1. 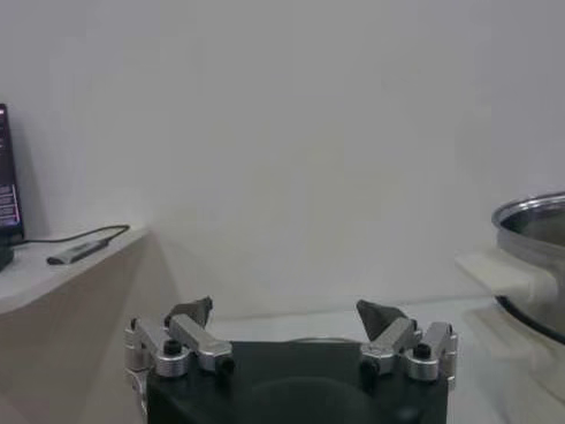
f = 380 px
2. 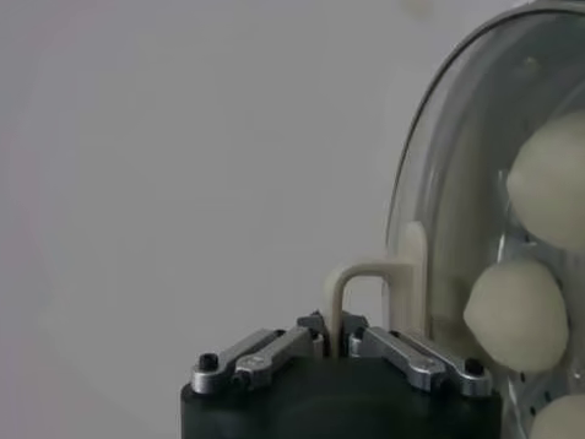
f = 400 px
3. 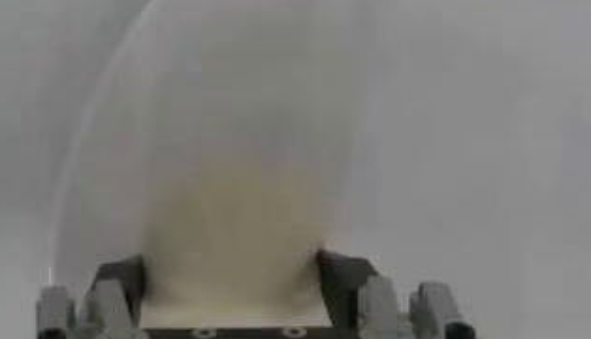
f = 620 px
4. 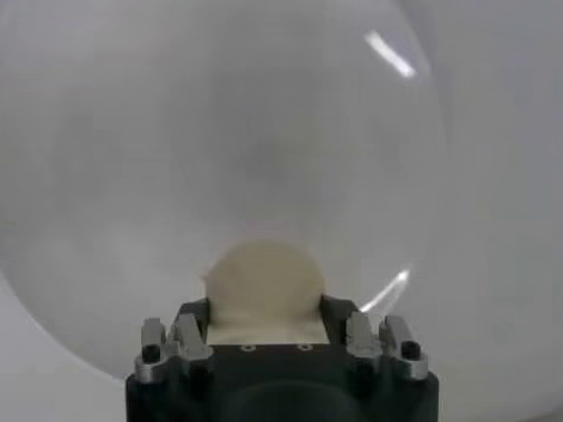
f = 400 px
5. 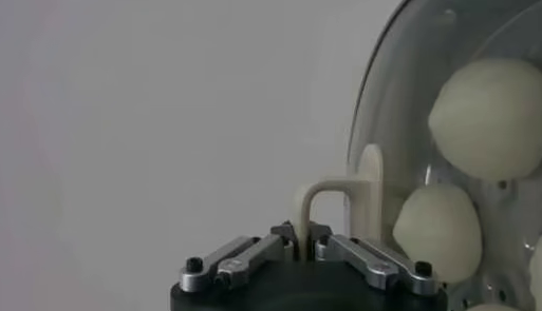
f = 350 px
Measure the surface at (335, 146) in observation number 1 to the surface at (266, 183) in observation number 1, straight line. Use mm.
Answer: 137
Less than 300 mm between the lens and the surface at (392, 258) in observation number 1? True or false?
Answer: False
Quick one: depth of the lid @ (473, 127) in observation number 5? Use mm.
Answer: 205
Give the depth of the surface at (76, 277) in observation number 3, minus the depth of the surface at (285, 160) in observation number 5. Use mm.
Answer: -312
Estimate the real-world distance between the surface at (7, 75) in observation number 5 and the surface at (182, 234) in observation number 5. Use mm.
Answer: 350
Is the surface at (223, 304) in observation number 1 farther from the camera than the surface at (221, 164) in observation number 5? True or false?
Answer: True
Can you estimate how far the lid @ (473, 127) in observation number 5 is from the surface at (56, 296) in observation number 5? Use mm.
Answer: 599
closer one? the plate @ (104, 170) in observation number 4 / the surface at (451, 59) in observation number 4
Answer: plate @ (104, 170) in observation number 4
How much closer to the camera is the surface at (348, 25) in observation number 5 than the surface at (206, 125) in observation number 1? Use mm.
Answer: 151
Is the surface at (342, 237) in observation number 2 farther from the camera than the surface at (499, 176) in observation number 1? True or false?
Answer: False
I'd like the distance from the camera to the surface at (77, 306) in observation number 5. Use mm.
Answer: 538
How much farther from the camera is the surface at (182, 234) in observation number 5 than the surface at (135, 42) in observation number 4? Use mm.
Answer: 299
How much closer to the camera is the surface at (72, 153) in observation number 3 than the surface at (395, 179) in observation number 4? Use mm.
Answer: 96
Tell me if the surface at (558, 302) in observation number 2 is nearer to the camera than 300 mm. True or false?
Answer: True
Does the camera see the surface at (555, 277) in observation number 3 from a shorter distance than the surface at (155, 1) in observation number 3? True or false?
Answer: False
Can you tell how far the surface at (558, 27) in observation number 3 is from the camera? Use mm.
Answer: 271
